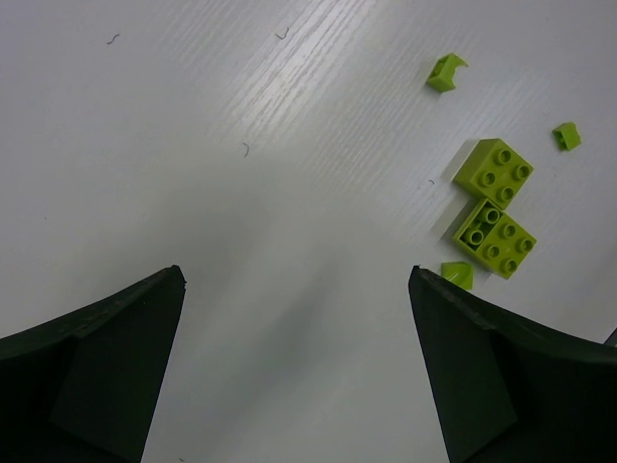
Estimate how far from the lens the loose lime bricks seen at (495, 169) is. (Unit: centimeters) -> Approximately 23cm.
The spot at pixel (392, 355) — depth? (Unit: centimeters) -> Maybe 27cm.
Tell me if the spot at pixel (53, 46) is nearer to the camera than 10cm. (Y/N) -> N.
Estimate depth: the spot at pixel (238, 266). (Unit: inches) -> 9in from the camera.
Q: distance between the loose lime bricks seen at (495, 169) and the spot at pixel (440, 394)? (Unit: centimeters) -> Straight line: 16cm.
